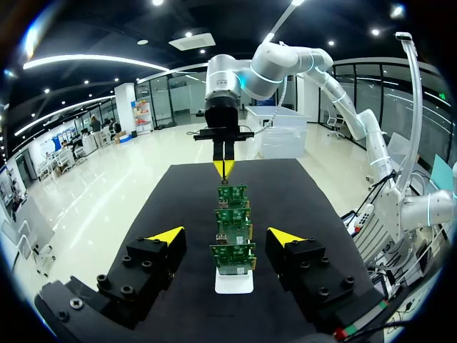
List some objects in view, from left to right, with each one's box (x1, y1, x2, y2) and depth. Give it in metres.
- office chair: [101, 126, 111, 146], 4.737 m
- shelving unit: [133, 100, 152, 135], 4.950 m
- green circuit board: [210, 243, 256, 275], 0.216 m
- white plastic holder: [215, 267, 253, 294], 0.255 m
- green circuit board: [218, 185, 249, 209], 0.332 m
- white storage box: [246, 106, 308, 159], 2.385 m
- office chair: [327, 107, 345, 139], 3.660 m

